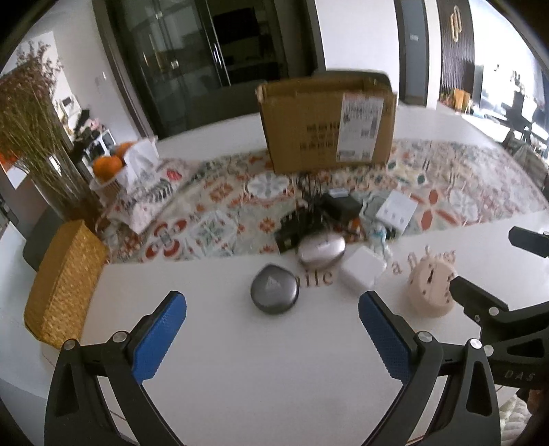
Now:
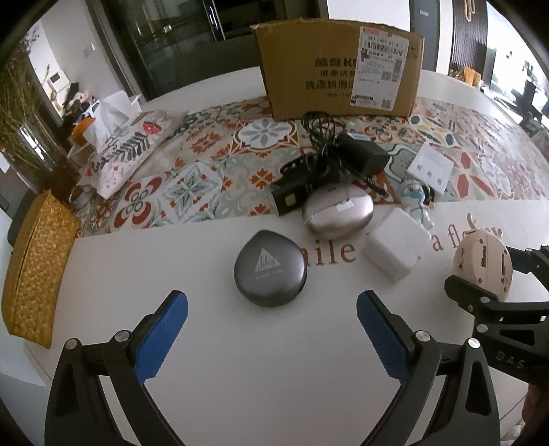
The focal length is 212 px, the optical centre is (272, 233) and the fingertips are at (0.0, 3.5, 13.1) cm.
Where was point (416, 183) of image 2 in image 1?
[379, 226]
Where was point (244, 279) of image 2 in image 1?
[258, 295]
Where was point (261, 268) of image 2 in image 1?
[269, 288]
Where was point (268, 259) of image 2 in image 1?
[273, 282]
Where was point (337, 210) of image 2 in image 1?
[319, 250]
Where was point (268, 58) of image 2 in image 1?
[270, 127]
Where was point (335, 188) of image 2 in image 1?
[318, 234]
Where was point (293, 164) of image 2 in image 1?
[290, 215]
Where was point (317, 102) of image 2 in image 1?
[309, 160]
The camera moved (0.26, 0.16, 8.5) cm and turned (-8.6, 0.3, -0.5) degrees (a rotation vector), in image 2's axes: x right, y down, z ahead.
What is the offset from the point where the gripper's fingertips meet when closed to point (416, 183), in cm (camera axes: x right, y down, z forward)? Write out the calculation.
Same point in image 1: (379, 226)
Lens distortion: too large to triangulate
Depth by eye ~ 16.2 cm
Right of the camera ~ 13.6 cm
Down from the camera ~ -4.7 cm
Offset = (right, down, depth) - fingertips = (13.6, -4.7, 16.2) - (0.0, 3.5, 13.1) = (13.6, -8.2, 3.1) cm
Between the fingers? no
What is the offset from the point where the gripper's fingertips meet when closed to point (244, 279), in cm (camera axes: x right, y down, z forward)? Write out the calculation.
Same point in image 1: (258, 295)
Lens distortion: too large to triangulate
Depth by eye ~ 14.7 cm
Right of the camera = (x - centre x) * depth / focal length = (244 - 272) * 14.7 / 212 = -1.9 cm
Down from the camera = (y - centre y) * depth / focal length = (279 - 233) * 14.7 / 212 = 3.2 cm
Offset = (right, down, depth) - fingertips = (-1.9, 3.2, 14.7) - (0.0, 3.5, 13.1) = (-1.9, -0.3, 1.6) cm
Between the fingers? no
